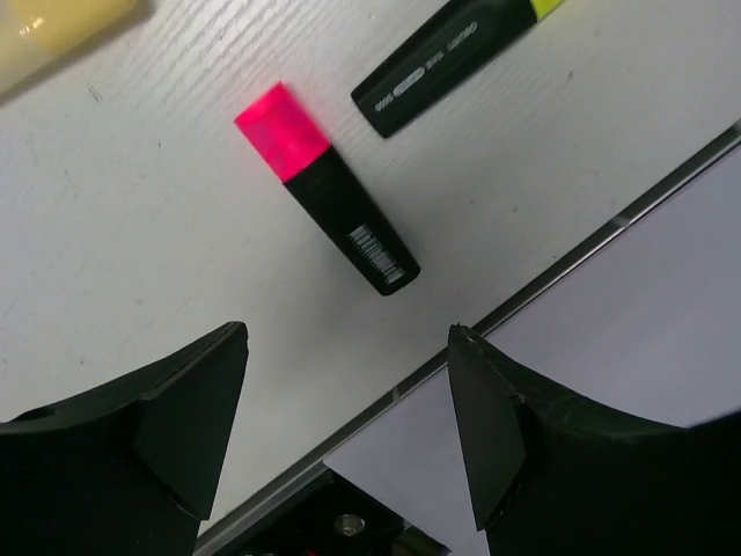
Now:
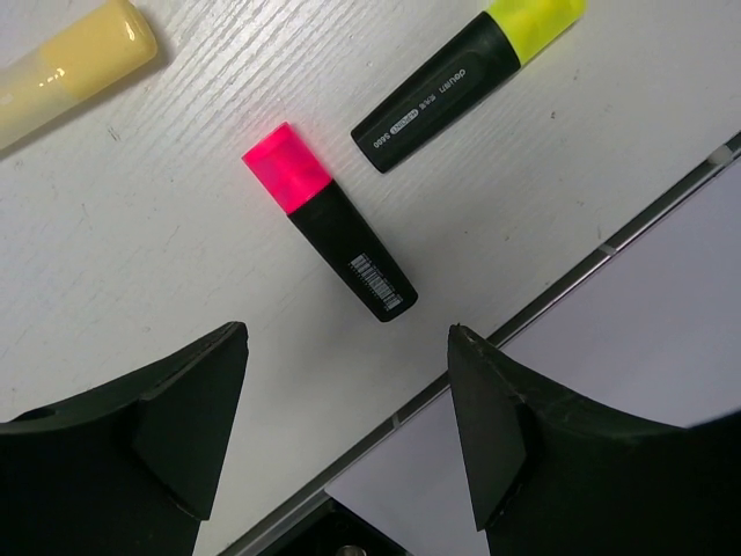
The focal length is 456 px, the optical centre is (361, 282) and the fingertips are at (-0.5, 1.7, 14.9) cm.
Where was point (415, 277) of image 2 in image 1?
[417, 249]
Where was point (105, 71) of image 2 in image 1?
[82, 22]
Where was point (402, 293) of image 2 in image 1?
[404, 266]
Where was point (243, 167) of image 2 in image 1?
[235, 131]
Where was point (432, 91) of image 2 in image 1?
[439, 47]
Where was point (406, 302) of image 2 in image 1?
[408, 276]
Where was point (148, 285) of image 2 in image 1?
[139, 256]
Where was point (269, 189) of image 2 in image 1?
[263, 155]
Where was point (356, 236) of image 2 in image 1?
[355, 206]
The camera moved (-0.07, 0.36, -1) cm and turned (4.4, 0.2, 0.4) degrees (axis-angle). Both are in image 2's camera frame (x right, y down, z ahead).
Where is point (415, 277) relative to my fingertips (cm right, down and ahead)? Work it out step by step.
Same point in image 1: (417, 249)
Lens distortion: small
Corrected for the turn = (417, 249) rotated by (-4.4, -0.2, -0.4) degrees = (415, 284)
Parallax in y = 284 - 277 = 7 px, too small to triangulate
Depth ≈ 23.4 cm
Right of the camera = (x - centre x) × depth / focal length = (415 - 361) × 23.4 / 456 = 2.8 cm
Down from the camera = (y - centre y) × depth / focal length = (277 - 282) × 23.4 / 456 = -0.3 cm
From the fingertips = (right, down, depth) - fingertips = (2.8, -0.3, 23.4) - (-0.5, 1.7, 14.9) = (3.3, -2.0, 8.5) cm
Would closing now pinch that exact spot? no
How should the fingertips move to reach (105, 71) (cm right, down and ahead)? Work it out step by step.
Same point in image 1: (82, 22)
Lens distortion: small
Corrected for the turn = (82, 22) rotated by (-4.4, -0.2, -0.4) degrees = (89, 68)
Parallax in x = 89 - 105 = -16 px
Pixels from centre = 89 - 361 = -272 px
Depth = (focal length × move right - pixels from centre × move ahead) / parallax = (456 × (-0.07) - (-272) × (-1)) / (-16) = (-31.92 - 272) / (-16) = -303.92 / (-16) = 19.0 cm
Right of the camera ≈ -10.8 cm
Down from the camera ≈ -8.9 cm
From the fingertips = (right, down, depth) - fingertips = (-10.8, -8.9, 19.0) - (-0.5, 1.7, 14.9) = (-10.3, -10.6, 4.1) cm
Would closing now pinch that exact spot? no
